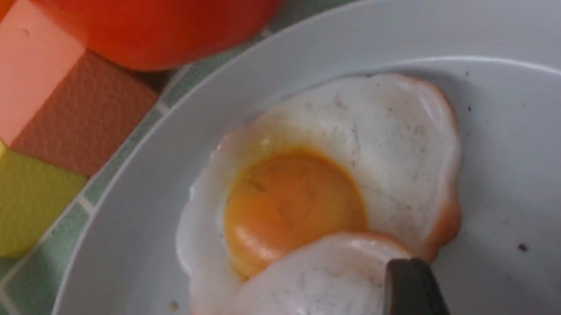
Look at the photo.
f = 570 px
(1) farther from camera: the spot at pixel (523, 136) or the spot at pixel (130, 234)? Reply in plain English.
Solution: Of the pair the spot at pixel (523, 136) and the spot at pixel (130, 234), the one farther out is the spot at pixel (130, 234).
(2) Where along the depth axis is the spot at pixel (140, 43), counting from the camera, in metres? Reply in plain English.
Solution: The spot at pixel (140, 43) appears at a camera distance of 0.150 meters.
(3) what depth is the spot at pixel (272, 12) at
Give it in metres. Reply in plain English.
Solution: In camera coordinates, the spot at pixel (272, 12) has a depth of 0.168 meters.
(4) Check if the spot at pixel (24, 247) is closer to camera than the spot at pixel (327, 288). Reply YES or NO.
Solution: NO
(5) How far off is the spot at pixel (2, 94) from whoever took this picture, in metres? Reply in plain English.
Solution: Looking through the camera, the spot at pixel (2, 94) is about 0.169 meters away.
